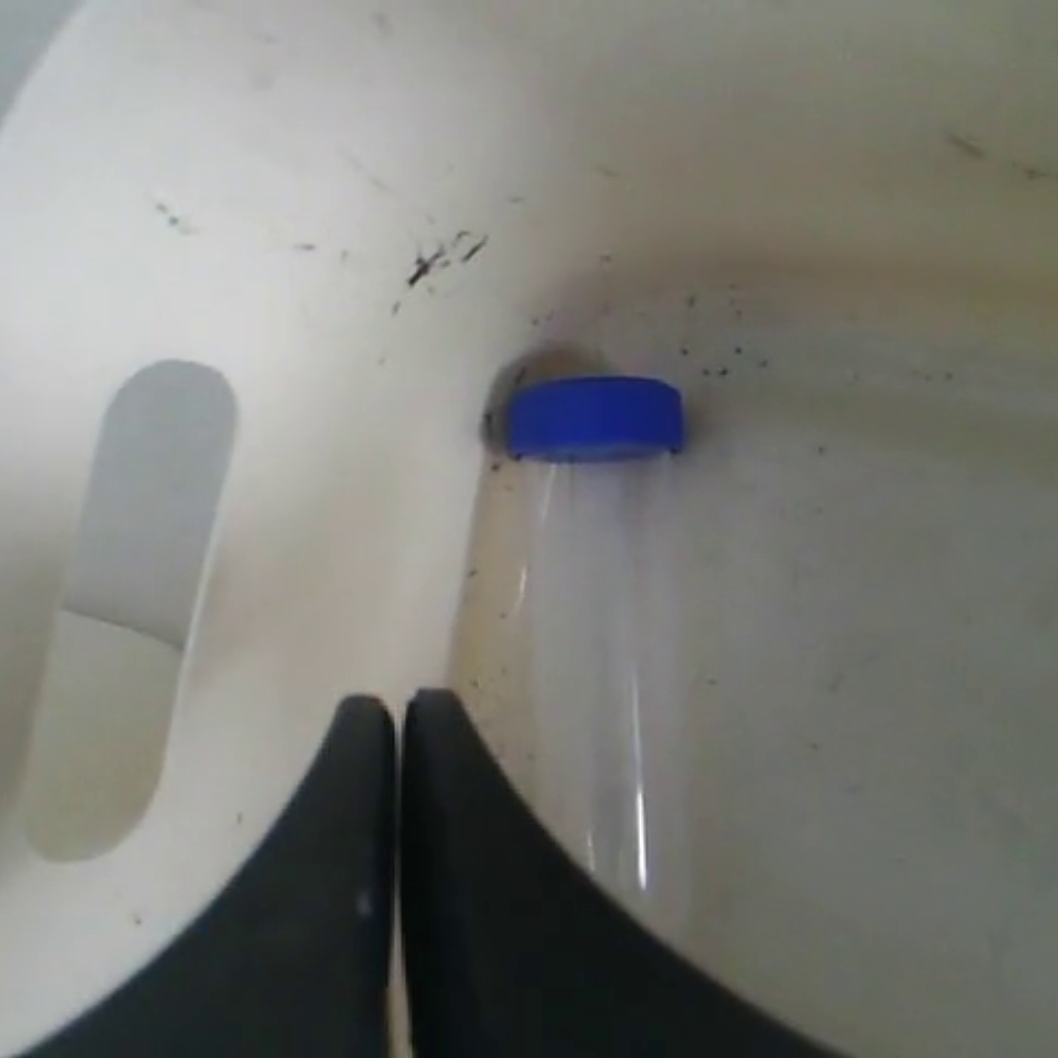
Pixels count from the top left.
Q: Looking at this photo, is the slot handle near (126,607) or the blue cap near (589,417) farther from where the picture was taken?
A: The slot handle is more distant.
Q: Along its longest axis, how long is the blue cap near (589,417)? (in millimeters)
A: Probably 34 millimeters.
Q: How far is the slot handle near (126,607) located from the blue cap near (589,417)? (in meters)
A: roughly 0.16 meters
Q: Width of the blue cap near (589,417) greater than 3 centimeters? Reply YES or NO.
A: NO
